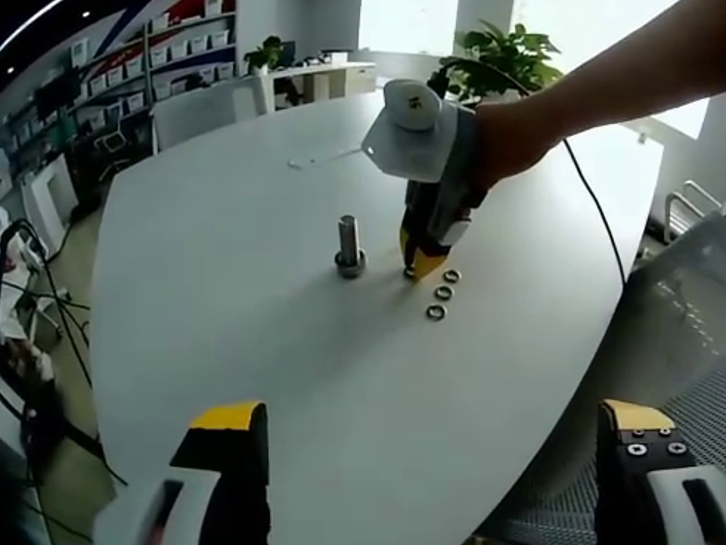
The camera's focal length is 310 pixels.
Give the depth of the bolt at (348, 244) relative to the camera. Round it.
Approximately 33 cm.
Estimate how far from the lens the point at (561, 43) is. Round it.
It's about 174 cm away.
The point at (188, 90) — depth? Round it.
Around 297 cm.
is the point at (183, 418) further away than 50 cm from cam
Nope
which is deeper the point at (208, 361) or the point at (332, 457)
I'd go with the point at (208, 361).
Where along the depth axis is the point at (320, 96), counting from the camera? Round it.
310 cm or so.
